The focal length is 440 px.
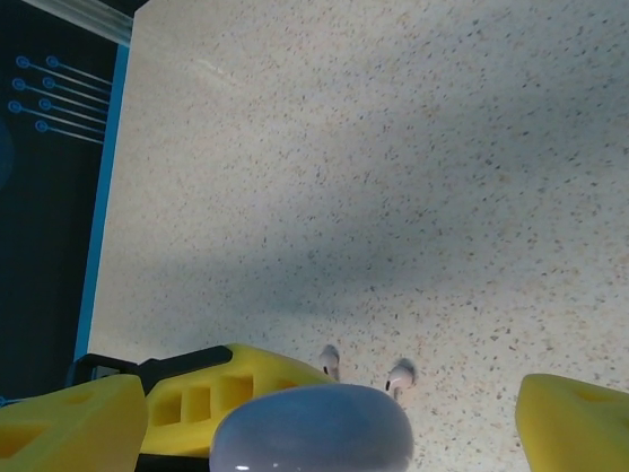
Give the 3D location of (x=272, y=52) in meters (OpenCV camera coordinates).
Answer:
(-0.044, -0.195, 0.469)

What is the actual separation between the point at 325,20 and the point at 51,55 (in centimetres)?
54.7

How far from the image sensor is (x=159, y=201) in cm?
59.1

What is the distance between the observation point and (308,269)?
387mm

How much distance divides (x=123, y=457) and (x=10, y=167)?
0.750 meters

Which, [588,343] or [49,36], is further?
[49,36]

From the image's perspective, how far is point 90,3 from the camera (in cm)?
74.4

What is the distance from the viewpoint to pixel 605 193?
24.0 cm

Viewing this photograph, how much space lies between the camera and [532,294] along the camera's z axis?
25.9cm

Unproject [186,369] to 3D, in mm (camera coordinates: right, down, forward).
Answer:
(-38, 40, 133)

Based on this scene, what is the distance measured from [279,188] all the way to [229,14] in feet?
0.858

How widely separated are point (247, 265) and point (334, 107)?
0.175 metres

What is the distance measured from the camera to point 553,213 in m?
0.257

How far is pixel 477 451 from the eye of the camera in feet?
0.877

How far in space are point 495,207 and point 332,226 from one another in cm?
13.8

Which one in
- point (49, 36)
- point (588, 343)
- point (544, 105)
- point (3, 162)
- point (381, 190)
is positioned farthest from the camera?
point (49, 36)

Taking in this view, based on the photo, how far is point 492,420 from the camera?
0.264 meters

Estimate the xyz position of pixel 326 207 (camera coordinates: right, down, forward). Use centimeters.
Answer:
(1.1, -2.5, 38.3)

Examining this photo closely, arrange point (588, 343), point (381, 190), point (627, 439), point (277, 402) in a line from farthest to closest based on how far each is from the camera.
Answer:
1. point (381, 190)
2. point (588, 343)
3. point (277, 402)
4. point (627, 439)

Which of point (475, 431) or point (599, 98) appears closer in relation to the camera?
point (599, 98)

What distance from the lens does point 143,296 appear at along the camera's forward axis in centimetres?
58.3

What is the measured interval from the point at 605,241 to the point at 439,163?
0.387 ft

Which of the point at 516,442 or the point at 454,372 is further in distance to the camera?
the point at 454,372
